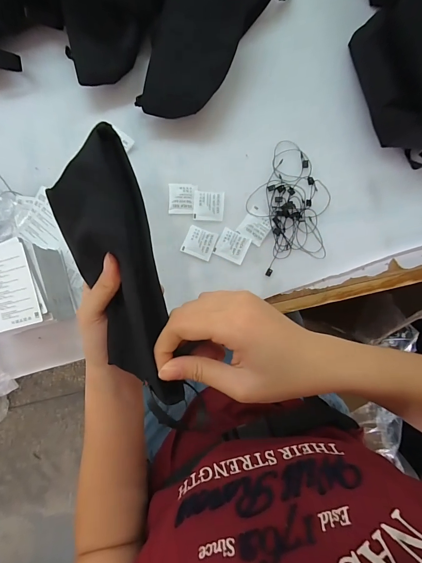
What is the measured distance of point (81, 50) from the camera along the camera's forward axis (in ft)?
1.218

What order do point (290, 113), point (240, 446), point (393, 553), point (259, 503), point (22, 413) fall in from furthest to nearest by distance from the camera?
point (22, 413) → point (290, 113) → point (240, 446) → point (259, 503) → point (393, 553)

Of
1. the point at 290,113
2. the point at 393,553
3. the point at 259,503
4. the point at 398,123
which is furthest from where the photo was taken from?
the point at 290,113

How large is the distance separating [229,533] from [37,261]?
318 millimetres

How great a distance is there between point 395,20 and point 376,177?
17.6cm

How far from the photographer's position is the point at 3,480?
1.089 m

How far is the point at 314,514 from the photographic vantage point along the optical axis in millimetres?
211

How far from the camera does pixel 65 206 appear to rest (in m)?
0.223

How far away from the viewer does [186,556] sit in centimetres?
20.1

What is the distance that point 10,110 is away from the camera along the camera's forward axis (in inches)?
16.05

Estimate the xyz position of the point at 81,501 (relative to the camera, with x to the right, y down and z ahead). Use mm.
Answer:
(-132, 224, 292)

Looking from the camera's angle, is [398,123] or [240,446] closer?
[240,446]

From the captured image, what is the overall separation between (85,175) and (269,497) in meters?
0.276

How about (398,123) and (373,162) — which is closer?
(398,123)

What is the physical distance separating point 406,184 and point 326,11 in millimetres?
261

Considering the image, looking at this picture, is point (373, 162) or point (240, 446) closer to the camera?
point (240, 446)

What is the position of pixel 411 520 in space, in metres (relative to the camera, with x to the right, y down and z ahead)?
(0.134, 0.160, 0.196)

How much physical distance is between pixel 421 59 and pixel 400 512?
1.496 feet

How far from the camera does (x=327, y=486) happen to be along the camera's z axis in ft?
0.736

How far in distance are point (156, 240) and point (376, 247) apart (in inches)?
12.02

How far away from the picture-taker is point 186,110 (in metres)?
0.396

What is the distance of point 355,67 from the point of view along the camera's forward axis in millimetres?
408

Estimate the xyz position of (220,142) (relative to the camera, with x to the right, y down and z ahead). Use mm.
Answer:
(12, -191, 413)
